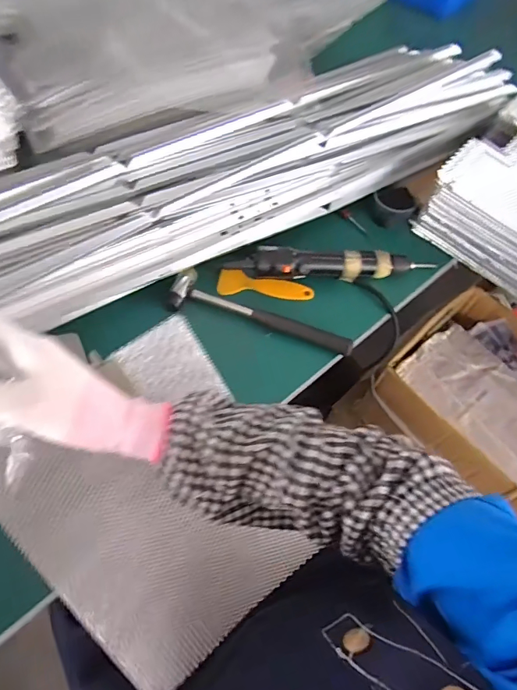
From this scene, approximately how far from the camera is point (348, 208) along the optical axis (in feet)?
2.215

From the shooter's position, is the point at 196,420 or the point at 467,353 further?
the point at 467,353

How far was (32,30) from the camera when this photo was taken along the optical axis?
0.572 m

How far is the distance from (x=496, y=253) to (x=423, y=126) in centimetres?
21.5

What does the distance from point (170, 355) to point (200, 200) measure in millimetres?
216

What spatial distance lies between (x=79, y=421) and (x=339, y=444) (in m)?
0.198

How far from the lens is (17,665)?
96.0cm

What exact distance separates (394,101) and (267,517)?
1.835 ft

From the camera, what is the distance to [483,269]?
0.638 m

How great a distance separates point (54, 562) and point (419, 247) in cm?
63.2

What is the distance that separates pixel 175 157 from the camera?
0.568m

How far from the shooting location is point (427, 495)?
0.312 metres

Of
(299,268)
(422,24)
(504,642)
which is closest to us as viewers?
(504,642)

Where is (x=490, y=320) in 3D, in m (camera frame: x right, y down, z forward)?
(0.407, -0.043, 0.784)

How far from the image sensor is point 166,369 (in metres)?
0.482

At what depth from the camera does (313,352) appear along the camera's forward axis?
0.587 meters

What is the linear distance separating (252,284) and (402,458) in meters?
0.350

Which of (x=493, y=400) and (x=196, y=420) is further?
(x=493, y=400)

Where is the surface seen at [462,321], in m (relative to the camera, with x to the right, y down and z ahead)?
(0.366, -0.041, 0.798)

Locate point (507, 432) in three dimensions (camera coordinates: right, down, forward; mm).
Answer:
(399, 141, 709)

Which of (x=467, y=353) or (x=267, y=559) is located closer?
(x=267, y=559)

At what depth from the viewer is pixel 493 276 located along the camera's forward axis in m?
0.638

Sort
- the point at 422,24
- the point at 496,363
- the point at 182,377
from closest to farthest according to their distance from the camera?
the point at 182,377, the point at 496,363, the point at 422,24
